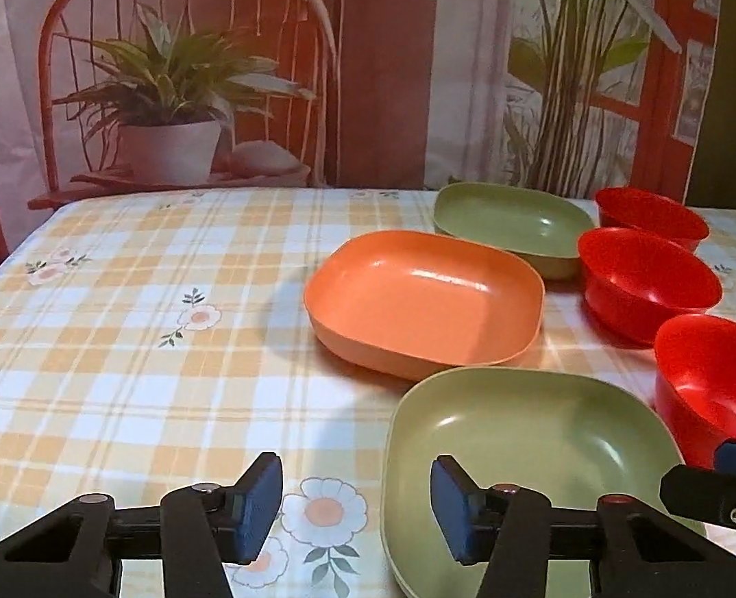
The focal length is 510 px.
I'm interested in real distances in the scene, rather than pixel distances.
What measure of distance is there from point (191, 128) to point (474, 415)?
522 mm

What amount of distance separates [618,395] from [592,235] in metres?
0.17

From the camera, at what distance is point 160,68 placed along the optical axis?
0.56m

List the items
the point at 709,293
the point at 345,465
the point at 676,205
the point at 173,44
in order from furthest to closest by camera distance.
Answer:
the point at 173,44, the point at 676,205, the point at 709,293, the point at 345,465

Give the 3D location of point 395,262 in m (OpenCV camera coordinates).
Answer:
(0.021, -0.028, 0.388)

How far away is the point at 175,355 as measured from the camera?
12.12 inches

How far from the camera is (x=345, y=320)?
33.9cm

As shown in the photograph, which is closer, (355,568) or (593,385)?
(355,568)

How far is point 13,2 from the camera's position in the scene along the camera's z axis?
0.48 metres

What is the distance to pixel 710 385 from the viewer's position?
276mm

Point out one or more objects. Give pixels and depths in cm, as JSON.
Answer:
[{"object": "printed backdrop", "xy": [296, 31], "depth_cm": 54.1}, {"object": "table", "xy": [104, 346], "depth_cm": 31.2}, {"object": "orange plate", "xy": [426, 309], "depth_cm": 35.3}]

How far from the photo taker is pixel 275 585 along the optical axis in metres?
0.19

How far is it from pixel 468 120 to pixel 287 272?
1.142ft

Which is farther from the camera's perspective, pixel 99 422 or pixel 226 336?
pixel 226 336

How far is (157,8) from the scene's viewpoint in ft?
1.69

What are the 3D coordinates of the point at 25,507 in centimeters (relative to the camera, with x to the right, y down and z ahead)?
(-17.6, 10.5, 20.1)

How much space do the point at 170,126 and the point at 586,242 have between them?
513mm

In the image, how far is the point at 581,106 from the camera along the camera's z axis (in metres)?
0.58
